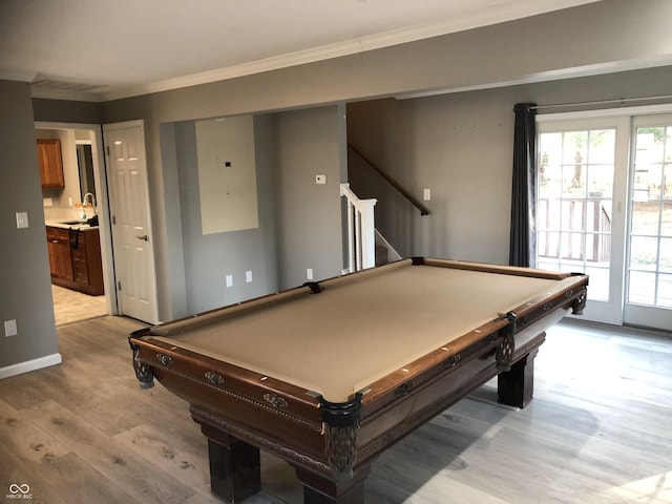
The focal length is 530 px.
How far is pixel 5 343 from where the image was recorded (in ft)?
13.3

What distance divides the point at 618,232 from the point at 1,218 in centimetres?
506

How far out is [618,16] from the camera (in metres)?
2.45

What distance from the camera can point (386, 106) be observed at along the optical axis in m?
5.98

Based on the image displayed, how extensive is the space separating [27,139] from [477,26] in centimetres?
336

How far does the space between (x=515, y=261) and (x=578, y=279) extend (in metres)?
2.04

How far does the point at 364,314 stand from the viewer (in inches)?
99.5

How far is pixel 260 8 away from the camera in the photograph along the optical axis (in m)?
2.61

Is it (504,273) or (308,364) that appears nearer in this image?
(308,364)

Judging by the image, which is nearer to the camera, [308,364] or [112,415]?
[308,364]

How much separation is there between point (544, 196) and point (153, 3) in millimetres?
3937

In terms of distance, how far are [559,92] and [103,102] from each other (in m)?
4.44

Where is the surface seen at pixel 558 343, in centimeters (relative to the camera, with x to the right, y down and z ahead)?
(185, 77, 440)

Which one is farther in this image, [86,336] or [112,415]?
[86,336]

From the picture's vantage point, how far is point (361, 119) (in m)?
6.23

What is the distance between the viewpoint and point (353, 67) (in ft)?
11.1

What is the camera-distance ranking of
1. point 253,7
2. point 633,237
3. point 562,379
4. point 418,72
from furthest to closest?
point 633,237, point 562,379, point 418,72, point 253,7

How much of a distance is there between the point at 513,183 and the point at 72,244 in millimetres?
5228

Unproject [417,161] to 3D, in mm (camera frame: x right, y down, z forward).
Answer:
(892, -996, 5797)

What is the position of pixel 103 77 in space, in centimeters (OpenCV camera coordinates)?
(-187, -141, 426)

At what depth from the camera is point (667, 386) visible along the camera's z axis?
11.5 feet

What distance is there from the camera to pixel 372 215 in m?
4.63

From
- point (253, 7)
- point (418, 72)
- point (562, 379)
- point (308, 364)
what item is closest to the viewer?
point (308, 364)
